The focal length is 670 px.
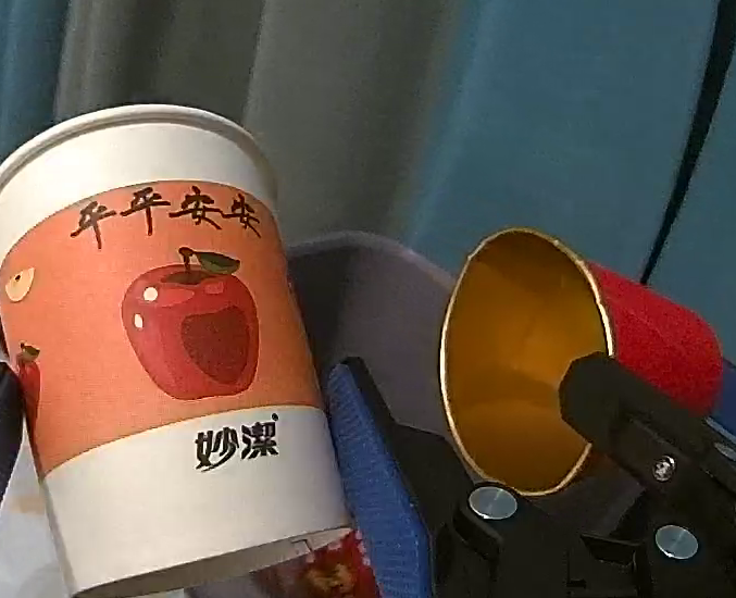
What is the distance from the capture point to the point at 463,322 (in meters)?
0.207

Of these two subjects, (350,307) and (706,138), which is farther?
(350,307)

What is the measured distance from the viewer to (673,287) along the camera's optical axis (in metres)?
0.306

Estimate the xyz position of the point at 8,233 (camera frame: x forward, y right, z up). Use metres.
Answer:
(0.108, -0.065, 0.011)

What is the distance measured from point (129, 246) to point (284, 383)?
34 millimetres

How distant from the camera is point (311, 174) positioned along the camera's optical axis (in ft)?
1.282

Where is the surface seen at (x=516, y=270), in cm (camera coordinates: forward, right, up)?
(20.0, 4.6, 0.8)

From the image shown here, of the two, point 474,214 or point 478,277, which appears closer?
point 478,277

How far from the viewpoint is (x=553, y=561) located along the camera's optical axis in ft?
0.248

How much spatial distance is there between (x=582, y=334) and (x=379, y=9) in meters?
0.228

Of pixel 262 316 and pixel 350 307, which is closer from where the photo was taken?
pixel 262 316

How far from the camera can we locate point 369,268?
1.325ft

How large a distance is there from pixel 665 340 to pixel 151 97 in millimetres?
349

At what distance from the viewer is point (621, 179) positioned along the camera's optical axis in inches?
12.15

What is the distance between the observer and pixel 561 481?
0.558 ft

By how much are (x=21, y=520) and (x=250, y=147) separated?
0.539 ft

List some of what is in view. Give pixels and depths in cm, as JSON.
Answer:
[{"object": "apple-print paper cup", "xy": [158, 349], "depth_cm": 9.8}]

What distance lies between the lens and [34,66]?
1.469ft
